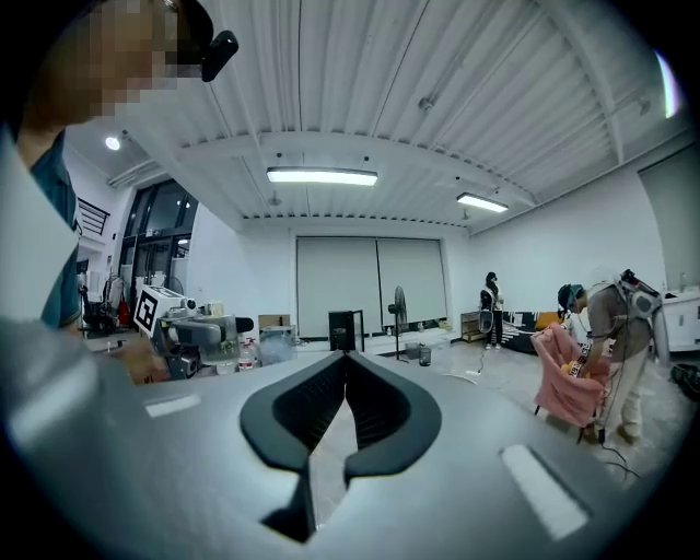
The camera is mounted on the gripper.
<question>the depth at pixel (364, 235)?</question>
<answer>around 3.58 m</answer>
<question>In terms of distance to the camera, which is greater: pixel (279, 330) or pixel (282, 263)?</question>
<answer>pixel (282, 263)</answer>
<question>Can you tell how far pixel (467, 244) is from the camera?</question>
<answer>around 3.94 m</answer>
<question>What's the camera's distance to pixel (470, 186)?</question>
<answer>around 2.16 m</answer>
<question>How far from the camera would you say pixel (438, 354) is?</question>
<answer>around 2.83 m</answer>
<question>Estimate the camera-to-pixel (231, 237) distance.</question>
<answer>around 3.08 m</answer>
